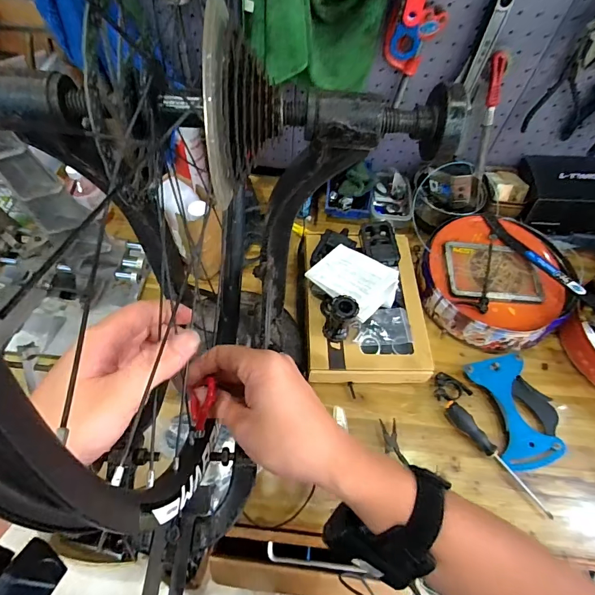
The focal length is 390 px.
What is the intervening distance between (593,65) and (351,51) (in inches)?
16.05

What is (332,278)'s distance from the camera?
719 millimetres

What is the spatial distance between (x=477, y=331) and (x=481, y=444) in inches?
7.85

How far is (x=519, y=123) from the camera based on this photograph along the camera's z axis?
32.37 inches

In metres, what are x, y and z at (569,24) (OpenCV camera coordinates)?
(0.459, -0.461, 0.659)

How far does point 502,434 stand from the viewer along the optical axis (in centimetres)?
69.7

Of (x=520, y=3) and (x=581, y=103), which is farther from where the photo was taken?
(x=581, y=103)

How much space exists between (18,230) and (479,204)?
93.1 cm

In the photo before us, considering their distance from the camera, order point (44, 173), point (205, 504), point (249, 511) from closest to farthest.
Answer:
point (205, 504) < point (44, 173) < point (249, 511)

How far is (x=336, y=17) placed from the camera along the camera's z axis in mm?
652

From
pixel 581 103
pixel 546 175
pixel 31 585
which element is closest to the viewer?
pixel 31 585

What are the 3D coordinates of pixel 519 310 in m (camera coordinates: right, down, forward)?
(0.432, 0.025, 0.761)

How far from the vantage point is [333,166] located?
349 millimetres

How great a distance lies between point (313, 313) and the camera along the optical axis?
73.1 centimetres

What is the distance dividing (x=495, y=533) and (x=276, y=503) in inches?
16.41

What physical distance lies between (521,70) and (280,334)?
2.200ft

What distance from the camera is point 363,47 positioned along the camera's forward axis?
67.3cm

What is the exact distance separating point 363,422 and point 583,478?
0.390 m

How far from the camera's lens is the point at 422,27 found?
2.159 feet

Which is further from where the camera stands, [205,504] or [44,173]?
[44,173]

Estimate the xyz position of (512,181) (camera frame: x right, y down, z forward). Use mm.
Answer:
(486, -261, 881)

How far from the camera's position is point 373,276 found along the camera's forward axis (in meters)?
0.710

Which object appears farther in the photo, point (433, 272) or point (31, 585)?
point (433, 272)
